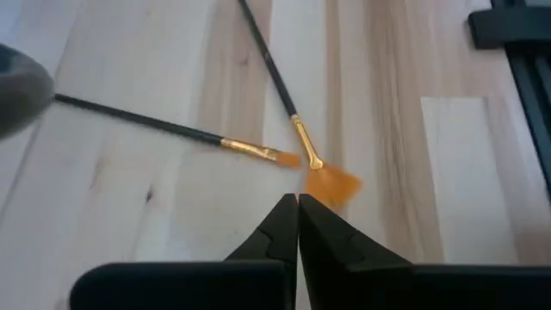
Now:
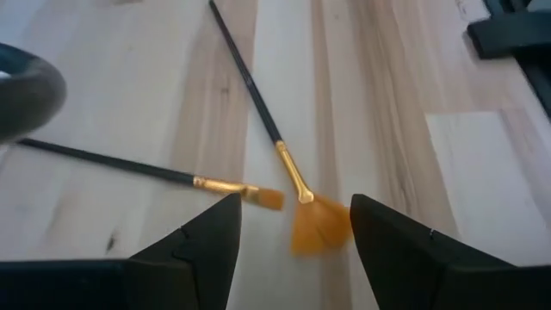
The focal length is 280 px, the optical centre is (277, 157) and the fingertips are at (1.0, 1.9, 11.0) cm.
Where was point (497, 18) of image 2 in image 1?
[497, 9]
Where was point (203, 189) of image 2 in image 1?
[229, 149]
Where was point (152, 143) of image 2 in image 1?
[179, 105]
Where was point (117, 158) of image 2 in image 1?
[149, 117]
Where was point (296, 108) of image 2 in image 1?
[309, 85]
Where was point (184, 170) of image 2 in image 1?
[211, 131]
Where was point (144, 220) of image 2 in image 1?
[177, 177]
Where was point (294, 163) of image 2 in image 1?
[306, 134]
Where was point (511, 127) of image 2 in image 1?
[491, 113]
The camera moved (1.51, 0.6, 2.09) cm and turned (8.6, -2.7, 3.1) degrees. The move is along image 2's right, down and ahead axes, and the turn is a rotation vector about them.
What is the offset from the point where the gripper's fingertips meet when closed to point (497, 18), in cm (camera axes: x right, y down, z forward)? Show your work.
Same point in image 1: (497, 9)
Lens distortion: small
Without the rotation = (497, 9) rotated by (-8.6, 2.7, -3.1) degrees = (496, 44)
Shift in y = 44 - 18 = 26 px
Pixels from centre = 44 - 157 = -113 px
Depth = (focal length * move down - pixels from centre * move ahead) / shift = (280 * 0.6 - (-113) * 2.09) / 26 = (168 - (-236.17)) / 26 = 404.17 / 26 = 15.5 cm
Right of the camera: about 12.4 cm
Down from the camera: about -7.8 cm
Offset = (right, down, depth) - fingertips = (12.4, -7.8, 15.5) - (1.0, 1.9, 11.0) = (11.4, -9.7, 4.5) cm
Is that point where the fingertips would close? no
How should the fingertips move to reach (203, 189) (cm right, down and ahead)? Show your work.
Same point in image 1: (229, 149)
Lens distortion: small
Without the rotation = (229, 149) rotated by (-8.6, 2.7, -3.1) degrees = (243, 193)
Shift in x = 243 - 203 = 40 px
Pixels from centre = 243 - 277 = -34 px
Depth = (focal length * move right - pixels from centre * move ahead) / shift = (280 * 1.51 - (-34) * 2.09) / 40 = (422.8 - (-71.06)) / 40 = 493.86 / 40 = 12.3 cm
Right of the camera = (x - centre x) * depth / focal length = (203 - 277) * 12.3 / 280 = -3.3 cm
Down from the camera = (y - centre y) * depth / focal length = (189 - 157) * 12.3 / 280 = 1.4 cm
Offset = (right, down, depth) - fingertips = (-3.3, 1.4, 12.3) - (1.0, 1.9, 11.0) = (-4.3, -0.5, 1.3) cm
Is that point where the fingertips would close? maybe
